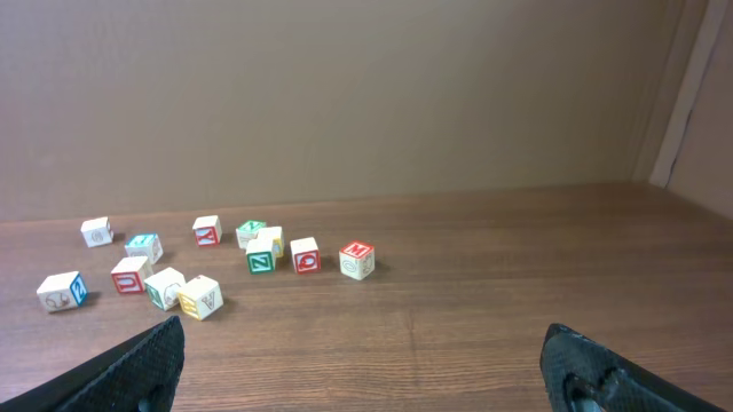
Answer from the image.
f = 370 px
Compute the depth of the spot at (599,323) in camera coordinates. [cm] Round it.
34 centimetres
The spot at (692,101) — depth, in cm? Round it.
56 centimetres
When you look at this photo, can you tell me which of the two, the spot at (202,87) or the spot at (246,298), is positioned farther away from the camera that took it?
the spot at (202,87)
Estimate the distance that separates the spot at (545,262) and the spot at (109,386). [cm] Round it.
45 centimetres
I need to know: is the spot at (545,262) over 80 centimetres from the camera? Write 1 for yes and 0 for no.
0
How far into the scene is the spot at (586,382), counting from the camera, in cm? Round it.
8 centimetres
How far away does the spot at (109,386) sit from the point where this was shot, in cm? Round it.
7 centimetres
